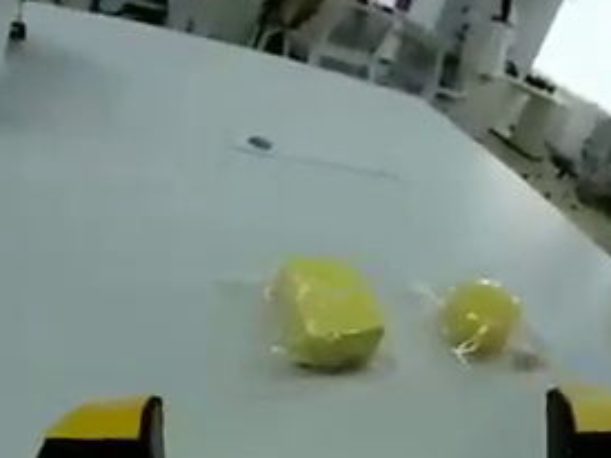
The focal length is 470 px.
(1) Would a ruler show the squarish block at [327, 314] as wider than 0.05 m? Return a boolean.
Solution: true
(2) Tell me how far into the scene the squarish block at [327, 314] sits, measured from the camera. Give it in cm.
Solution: 35.9 cm from the camera.
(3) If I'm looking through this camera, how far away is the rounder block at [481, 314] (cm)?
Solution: About 44.8 cm from the camera.
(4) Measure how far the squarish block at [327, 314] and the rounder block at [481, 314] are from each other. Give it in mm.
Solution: 175 mm or so.
